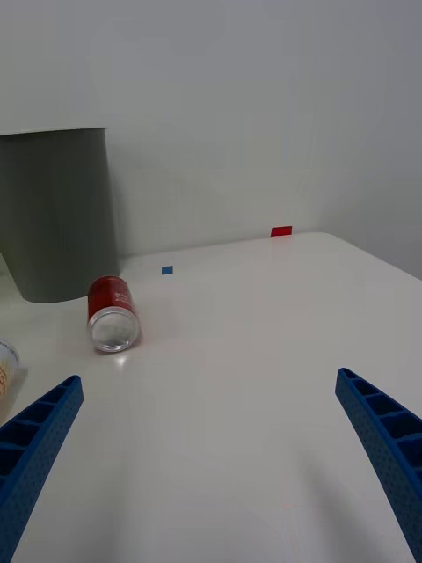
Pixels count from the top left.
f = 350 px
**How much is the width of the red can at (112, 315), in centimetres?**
5.0

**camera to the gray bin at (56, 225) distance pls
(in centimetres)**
46.5

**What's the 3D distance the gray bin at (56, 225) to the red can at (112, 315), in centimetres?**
19.4

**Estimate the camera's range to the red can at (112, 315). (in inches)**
13.7

